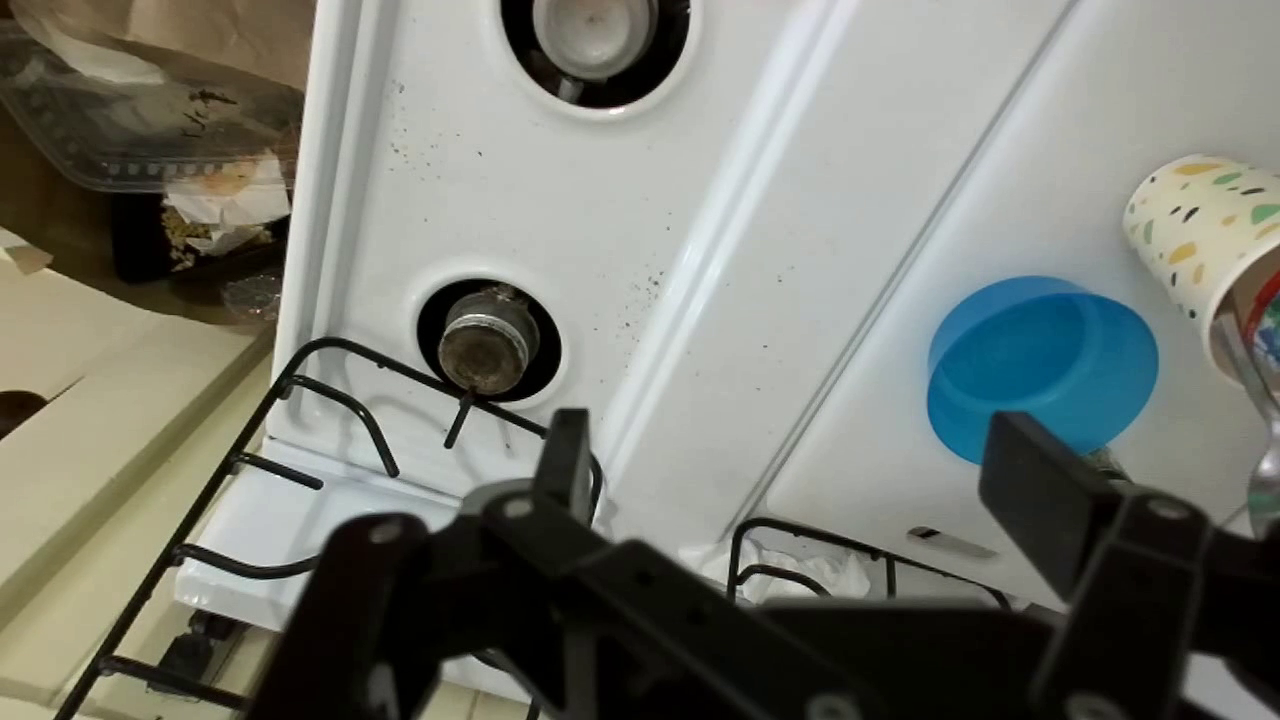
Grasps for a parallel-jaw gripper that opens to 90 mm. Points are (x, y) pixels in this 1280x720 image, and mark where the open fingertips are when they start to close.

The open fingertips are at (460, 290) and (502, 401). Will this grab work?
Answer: Yes

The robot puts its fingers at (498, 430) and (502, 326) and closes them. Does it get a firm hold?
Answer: No

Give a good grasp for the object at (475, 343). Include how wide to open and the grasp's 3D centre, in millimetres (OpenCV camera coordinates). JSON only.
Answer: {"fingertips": [[429, 354], [539, 384]], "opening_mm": 79, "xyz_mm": [-111, 4, 510]}

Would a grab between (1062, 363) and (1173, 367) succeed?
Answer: Yes

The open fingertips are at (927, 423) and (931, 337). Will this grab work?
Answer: No

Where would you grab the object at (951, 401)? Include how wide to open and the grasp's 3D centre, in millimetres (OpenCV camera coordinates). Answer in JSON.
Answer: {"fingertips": [[1078, 358], [1166, 346]], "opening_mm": 44, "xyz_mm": [269, -6, 414]}

